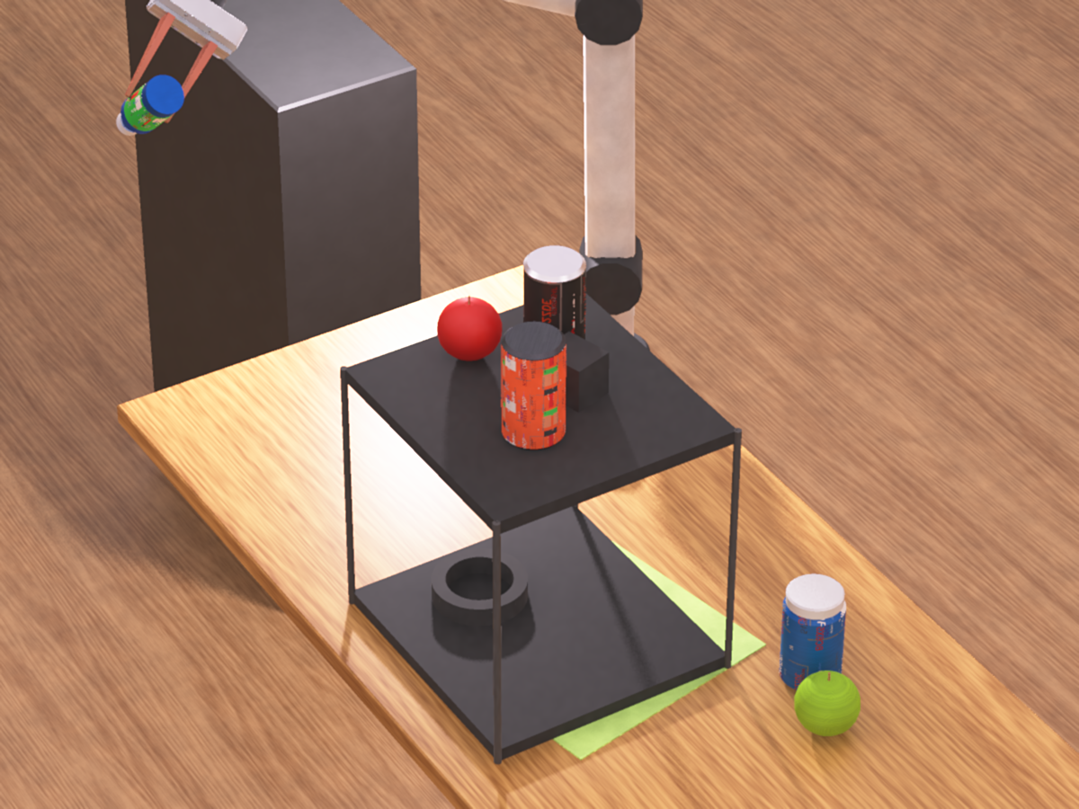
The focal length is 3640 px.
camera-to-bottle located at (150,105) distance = 13.6 ft
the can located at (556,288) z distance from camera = 12.5 ft
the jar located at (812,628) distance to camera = 12.7 ft
